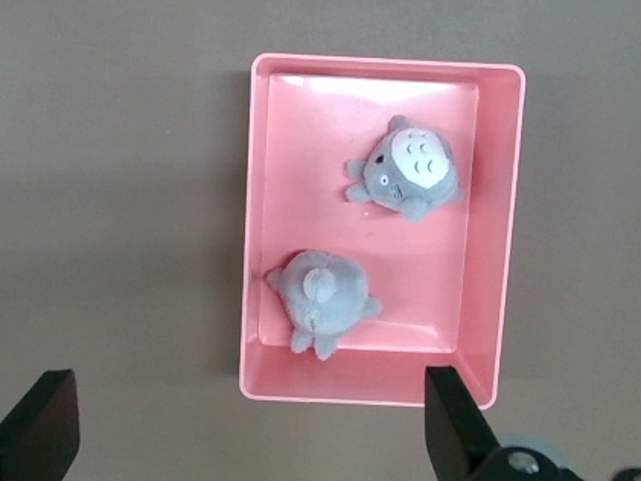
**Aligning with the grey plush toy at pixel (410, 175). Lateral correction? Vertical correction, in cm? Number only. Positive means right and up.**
12.6, 0.4

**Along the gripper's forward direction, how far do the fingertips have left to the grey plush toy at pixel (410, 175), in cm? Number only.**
38.6

